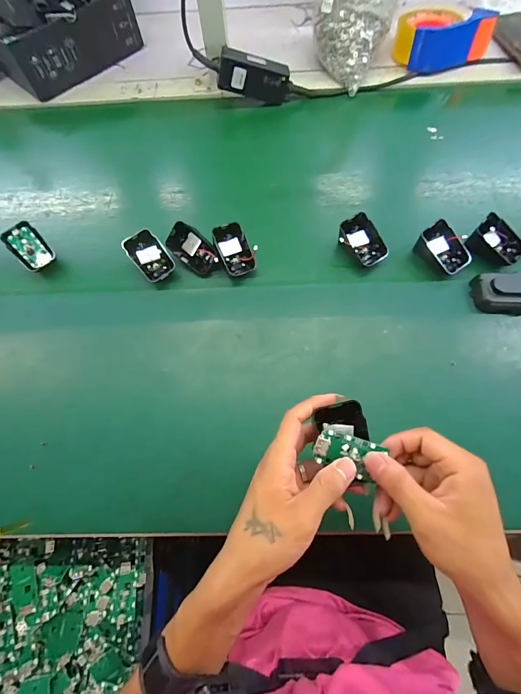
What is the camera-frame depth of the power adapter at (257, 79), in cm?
57.6
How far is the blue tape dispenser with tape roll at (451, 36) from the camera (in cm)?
60.1
